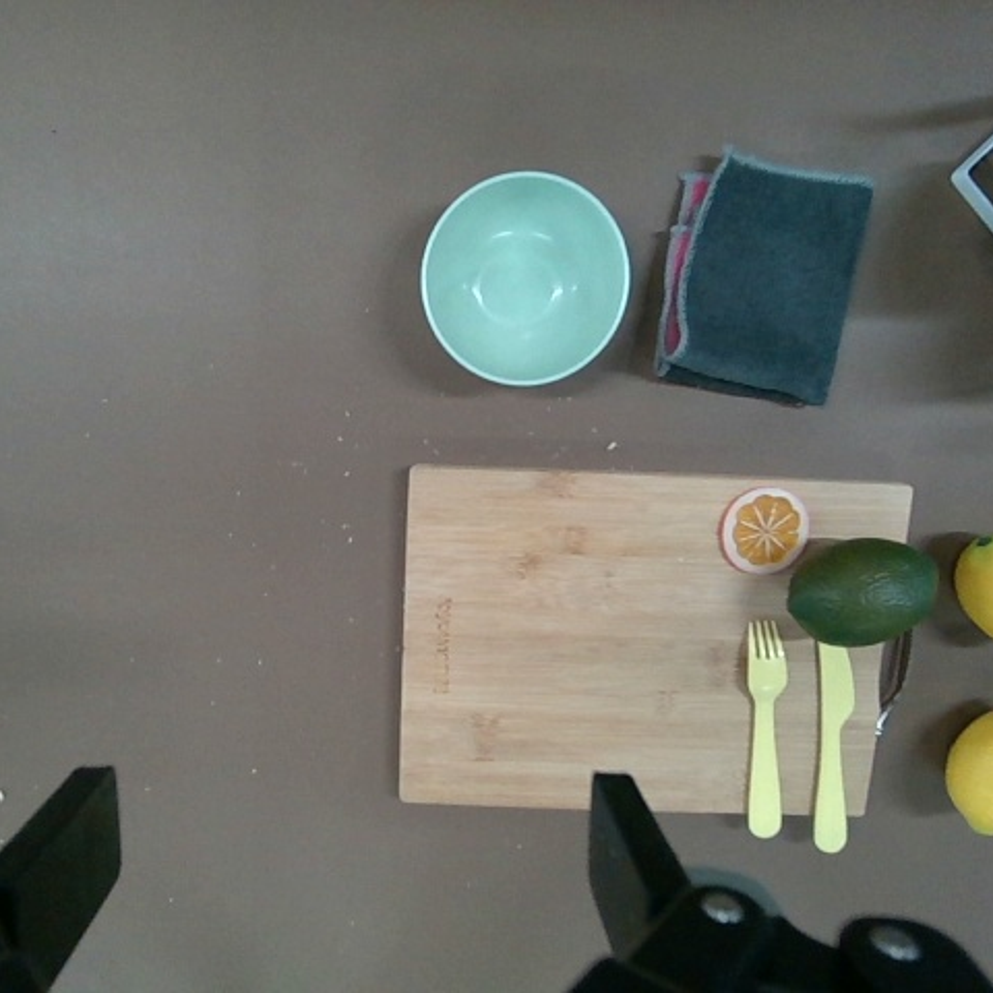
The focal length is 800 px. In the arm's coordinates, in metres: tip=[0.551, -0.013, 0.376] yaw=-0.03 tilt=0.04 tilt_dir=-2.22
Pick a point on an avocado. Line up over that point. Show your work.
Avocado: pixel (857, 590)
Going straight down, the gripper lands at: (406, 506)
Gap right in the picture ≈ 0.267 m
Gap up in the picture ≈ -0.042 m
Picture right, in the arm's axes = (cos(yaw), sin(yaw)) = (cos(-0.03), sin(-0.03)) = (1.000, -0.030)
Picture up, in the arm's axes = (-sin(yaw), cos(yaw)) = (0.030, 1.000)
Move = gap right × picture right + gap up × picture up = 0.267 × (1.000, -0.030) + (-0.042) × (0.030, 1.000) = (0.266, -0.050) m
Target = tip + move = (0.551, -0.013) + (0.266, -0.050) = (0.817, -0.063) m
Distance to move = √(0.266² + (-0.050)²) = 0.271 m
Lined up to begin with (within 0.02 m)? 0.271 ≥ 0.02, so no
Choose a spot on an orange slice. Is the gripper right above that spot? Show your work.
Orange slice: pixel (766, 522)
Going straight down, the gripper lands at: (406, 506)
Gap right in the picture ≈ 0.233 m
Gap up in the picture ≈ -0.010 m
Picture right, in the arm's axes = (cos(yaw), sin(yaw)) = (cos(-0.03), sin(-0.03)) = (1.000, -0.030)
Picture up, in the arm's axes = (-sin(yaw), cos(yaw)) = (0.030, 1.000)
Move = gap right × picture right + gap up × picture up = 0.233 × (1.000, -0.030) + (-0.010) × (0.030, 1.000) = (0.233, -0.017) m
Target = tip + move = (0.551, -0.013) + (0.233, -0.017) = (0.784, -0.030) m
Distance to move = √(0.233² + (-0.017)²) = 0.234 m
Lined up (within 0.02 m)? 0.234 ≥ 0.02, so no
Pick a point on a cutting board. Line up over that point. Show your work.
Cutting board: pixel (578, 605)
Going straight down, the gripper lands at: (406, 506)
Gap right in the picture ≈ 0.114 m
Gap up in the picture ≈ -0.067 m
Picture right, in the arm's axes = (cos(yaw), sin(yaw)) = (cos(-0.03), sin(-0.03)) = (1.000, -0.030)
Picture up, in the arm's axes = (-sin(yaw), cos(yaw)) = (0.030, 1.000)
Move = gap right × picture right + gap up × picture up = 0.114 × (1.000, -0.030) + (-0.067) × (0.030, 1.000) = (0.112, -0.070) m
Target = tip + move = (0.551, -0.013) + (0.112, -0.070) = (0.663, -0.083) m
Distance to move = √(0.112² + (-0.070)²) = 0.132 m
Lined up to begin with (within 0.02 m)? 0.132 ≥ 0.02, so no
